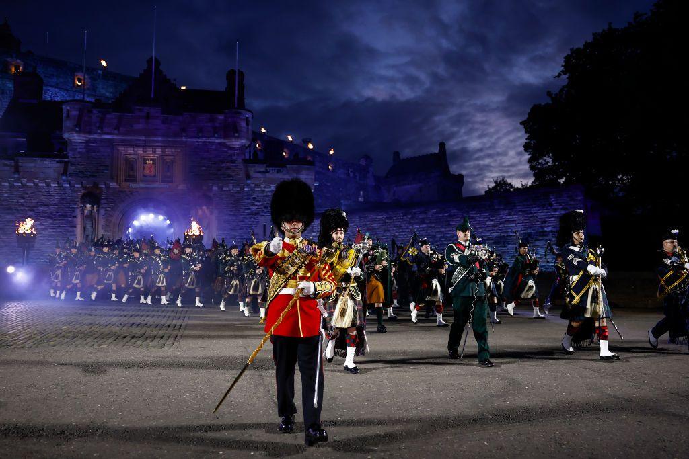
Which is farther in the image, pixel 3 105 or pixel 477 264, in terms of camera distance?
pixel 3 105

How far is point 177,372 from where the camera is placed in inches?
245

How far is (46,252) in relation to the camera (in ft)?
100

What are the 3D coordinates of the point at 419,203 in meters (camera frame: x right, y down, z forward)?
(4.25, -1.49, 28.70)

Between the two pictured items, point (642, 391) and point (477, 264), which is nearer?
point (642, 391)

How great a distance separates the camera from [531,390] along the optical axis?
5.36 m

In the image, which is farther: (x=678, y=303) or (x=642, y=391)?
(x=678, y=303)

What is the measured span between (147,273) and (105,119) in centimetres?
1745

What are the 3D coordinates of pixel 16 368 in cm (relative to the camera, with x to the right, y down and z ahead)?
(-406, 173, 627)

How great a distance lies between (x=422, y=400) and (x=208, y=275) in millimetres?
14430

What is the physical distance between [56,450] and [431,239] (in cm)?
2498

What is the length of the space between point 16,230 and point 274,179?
15.5m

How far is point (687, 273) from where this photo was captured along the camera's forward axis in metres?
7.86

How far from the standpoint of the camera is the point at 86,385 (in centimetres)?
548

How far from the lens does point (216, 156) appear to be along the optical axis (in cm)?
3266

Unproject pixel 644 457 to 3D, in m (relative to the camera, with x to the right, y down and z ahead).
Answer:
(2.04, 1.55, 3.44)

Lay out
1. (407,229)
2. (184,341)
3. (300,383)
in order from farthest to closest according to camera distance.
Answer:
(407,229)
(184,341)
(300,383)

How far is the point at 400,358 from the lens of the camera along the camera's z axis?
738 centimetres

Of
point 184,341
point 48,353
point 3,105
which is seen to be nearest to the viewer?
point 48,353

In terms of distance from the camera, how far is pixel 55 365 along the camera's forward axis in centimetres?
648

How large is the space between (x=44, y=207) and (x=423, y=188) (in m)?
41.2

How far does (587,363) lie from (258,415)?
477 centimetres

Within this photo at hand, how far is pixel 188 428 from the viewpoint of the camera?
13.4 feet
